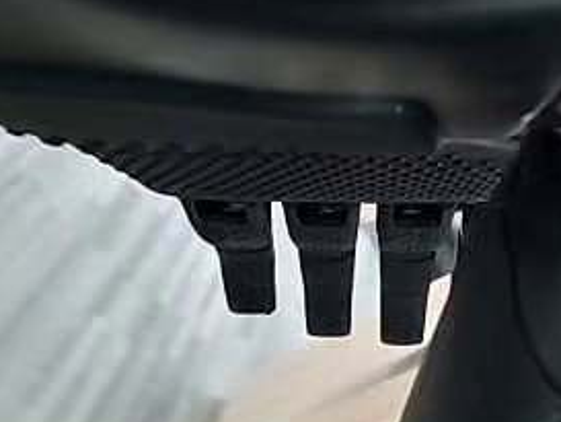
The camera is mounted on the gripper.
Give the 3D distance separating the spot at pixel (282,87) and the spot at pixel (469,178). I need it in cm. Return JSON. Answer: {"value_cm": 3.8}
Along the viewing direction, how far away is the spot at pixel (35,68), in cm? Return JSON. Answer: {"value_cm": 6.8}
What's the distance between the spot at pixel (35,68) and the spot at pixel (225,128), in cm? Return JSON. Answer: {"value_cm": 1.8}
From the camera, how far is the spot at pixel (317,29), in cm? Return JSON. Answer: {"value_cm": 5.7}
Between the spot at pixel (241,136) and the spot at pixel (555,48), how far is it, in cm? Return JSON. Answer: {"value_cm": 3.3}
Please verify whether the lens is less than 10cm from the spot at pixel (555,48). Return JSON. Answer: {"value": true}
